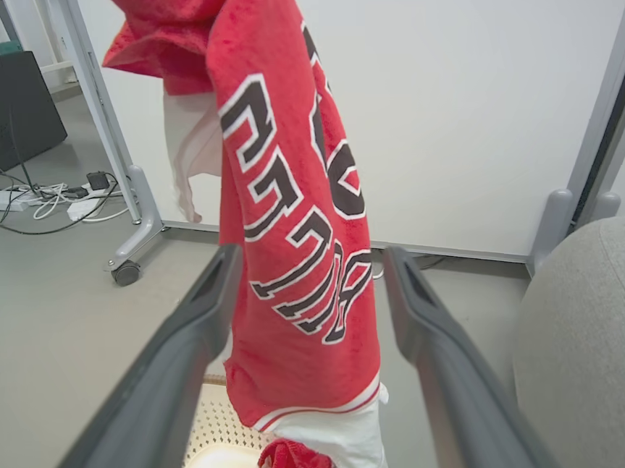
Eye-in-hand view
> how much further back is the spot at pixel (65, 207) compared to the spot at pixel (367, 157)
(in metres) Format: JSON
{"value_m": 0.518}
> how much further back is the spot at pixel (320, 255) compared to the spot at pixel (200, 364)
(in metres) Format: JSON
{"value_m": 0.081}
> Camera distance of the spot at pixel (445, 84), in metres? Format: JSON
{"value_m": 0.596}
